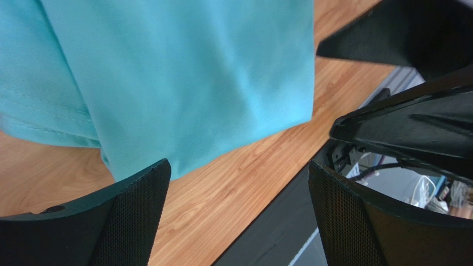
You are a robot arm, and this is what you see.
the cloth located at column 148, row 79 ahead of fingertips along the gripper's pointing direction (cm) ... 7
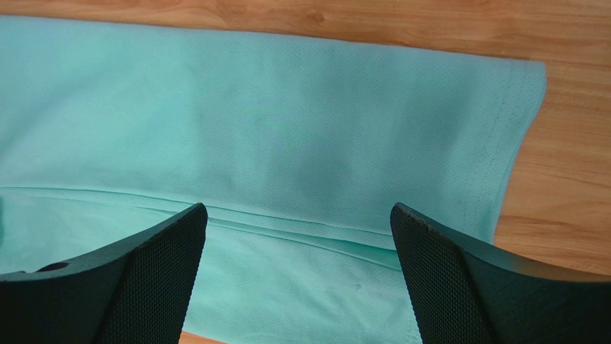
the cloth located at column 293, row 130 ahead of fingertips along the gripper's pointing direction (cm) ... 6
